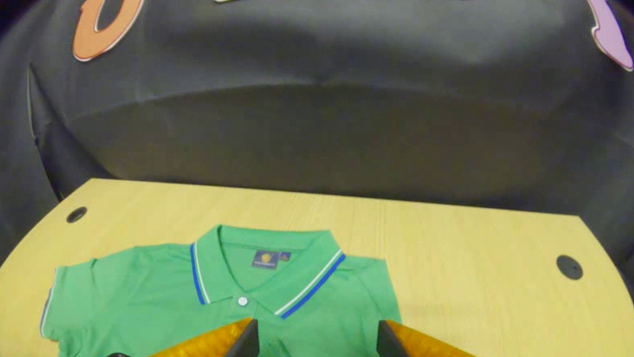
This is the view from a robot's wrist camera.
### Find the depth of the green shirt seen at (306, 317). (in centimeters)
20.0 cm

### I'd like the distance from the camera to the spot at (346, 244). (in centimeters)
29.1 cm

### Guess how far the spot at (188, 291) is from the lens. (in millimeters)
218 mm

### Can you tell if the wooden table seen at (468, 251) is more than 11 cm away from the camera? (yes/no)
yes

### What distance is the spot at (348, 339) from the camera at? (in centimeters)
17.7 cm

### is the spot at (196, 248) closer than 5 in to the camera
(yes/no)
no

